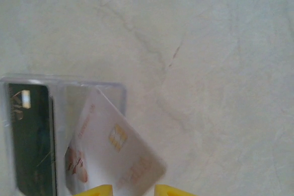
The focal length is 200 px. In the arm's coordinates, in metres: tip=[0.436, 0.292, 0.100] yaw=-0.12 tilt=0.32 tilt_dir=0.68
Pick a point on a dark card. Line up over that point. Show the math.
Dark card: at (32, 140)
Spot straight below the gripper: (111, 141)
Error right in the image ≈ -0.060 m
Error up in the image ≈ 0.008 m
Image right, in the arm's axes = (cos(yaw), sin(yaw)) = (cos(-0.12), sin(-0.12)) = (0.993, -0.120)
Image up, in the arm's axes = (-sin(yaw), cos(yaw)) = (0.120, 0.993)
Move = error right · image right + error up · image up = -0.060 · (0.993, -0.120) + 0.008 · (0.120, 0.993) = (-0.059, 0.015) m
New position = tip + move = (0.436, 0.292) + (-0.059, 0.015) = (0.377, 0.307) m
Length of the move = √((-0.059)² + 0.015²) = 0.061 m
Lined up to begin with (within 0.02 m)? 0.061 ≥ 0.02, so no
